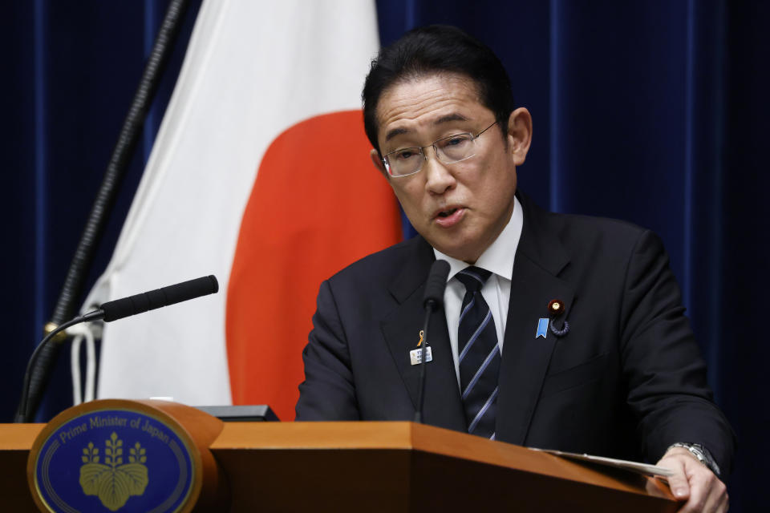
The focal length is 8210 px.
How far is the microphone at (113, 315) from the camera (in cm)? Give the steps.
Opposite edges: (14, 419), (218, 281)
Real size parallel to the image plane ≈ 27.2 cm
Apparent size = √((218 − 14)² + (419 − 281)²) = 246 px
Distance = focal length × real size / apparent size = 8210 × 27.2 / 246 = 907.8 cm
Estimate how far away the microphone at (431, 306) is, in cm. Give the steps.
Opposite edges: (444, 260), (414, 421)
Real size parallel to the image plane ≈ 18.0 cm
Apparent size = √((444 − 414)² + (421 − 260)²) = 164 px
Distance = focal length × real size / apparent size = 8210 × 18.0 / 164 = 901.1 cm
